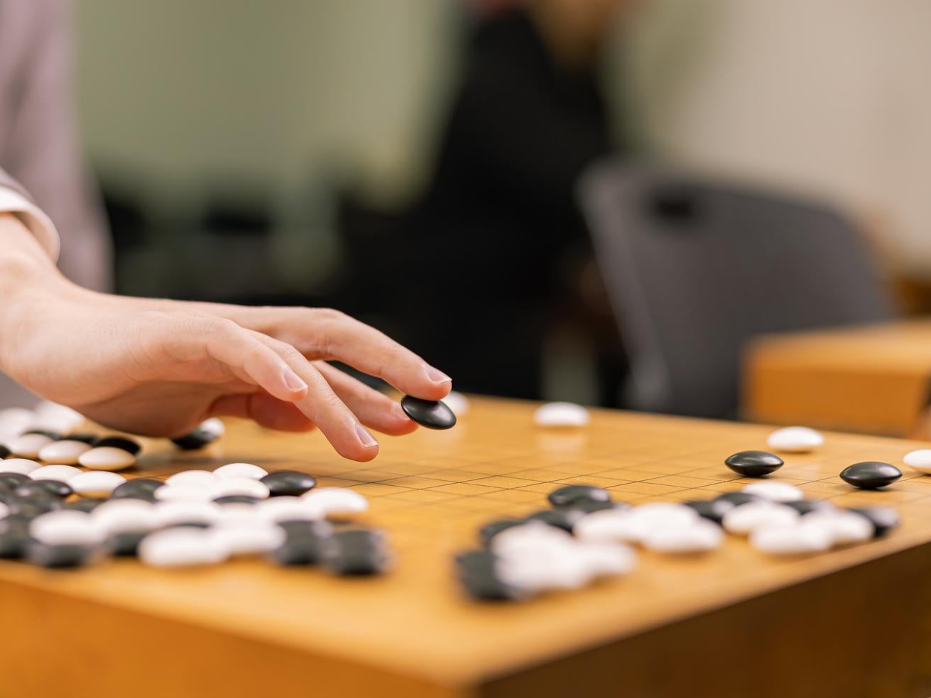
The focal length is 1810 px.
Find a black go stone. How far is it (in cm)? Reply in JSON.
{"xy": [356, 553], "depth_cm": 49.0}
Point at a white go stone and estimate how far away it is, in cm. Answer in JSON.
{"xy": [182, 547], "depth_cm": 49.6}
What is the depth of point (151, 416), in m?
0.696
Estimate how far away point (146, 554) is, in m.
0.501
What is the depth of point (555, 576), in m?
0.467
